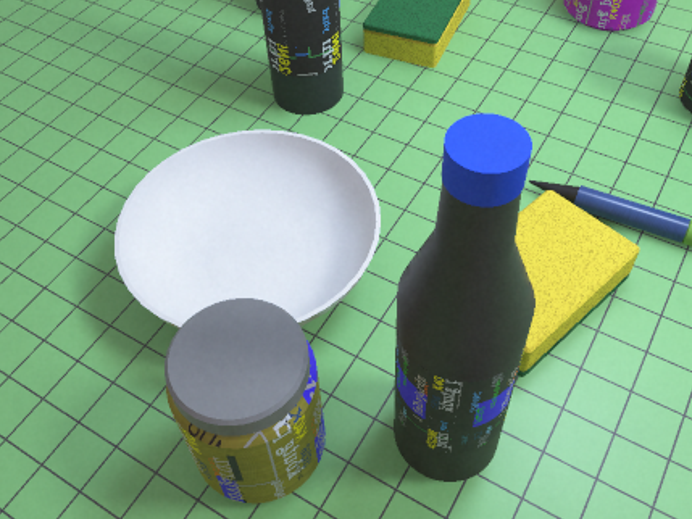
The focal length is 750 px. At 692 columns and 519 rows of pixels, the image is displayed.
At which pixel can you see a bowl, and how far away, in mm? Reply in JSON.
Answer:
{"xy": [249, 226], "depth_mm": 538}

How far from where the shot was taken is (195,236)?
1.749 feet

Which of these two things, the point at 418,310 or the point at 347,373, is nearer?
the point at 418,310

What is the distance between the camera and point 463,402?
349 millimetres

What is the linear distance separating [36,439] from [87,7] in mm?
454

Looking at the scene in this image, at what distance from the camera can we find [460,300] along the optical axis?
30.2 cm

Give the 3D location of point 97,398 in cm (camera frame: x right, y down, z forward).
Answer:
(-15.3, 8.6, 46.4)

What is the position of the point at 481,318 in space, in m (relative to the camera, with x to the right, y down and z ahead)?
(0.054, 0.024, 0.306)

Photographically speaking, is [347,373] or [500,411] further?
[347,373]

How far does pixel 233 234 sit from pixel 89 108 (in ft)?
0.66

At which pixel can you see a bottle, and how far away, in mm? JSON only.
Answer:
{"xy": [465, 307], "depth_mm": 303}

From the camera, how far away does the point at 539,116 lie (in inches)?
23.69

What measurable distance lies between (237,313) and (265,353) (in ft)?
0.09

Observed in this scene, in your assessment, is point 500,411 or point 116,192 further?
point 116,192

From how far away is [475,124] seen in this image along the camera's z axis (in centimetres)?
26.6

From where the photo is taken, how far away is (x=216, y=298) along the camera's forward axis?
50.0 centimetres

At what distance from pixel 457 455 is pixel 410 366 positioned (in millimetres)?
76

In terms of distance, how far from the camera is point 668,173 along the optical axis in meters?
0.56

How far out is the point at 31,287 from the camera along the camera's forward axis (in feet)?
1.70

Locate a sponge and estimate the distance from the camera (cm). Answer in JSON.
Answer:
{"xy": [418, 15], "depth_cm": 63.9}
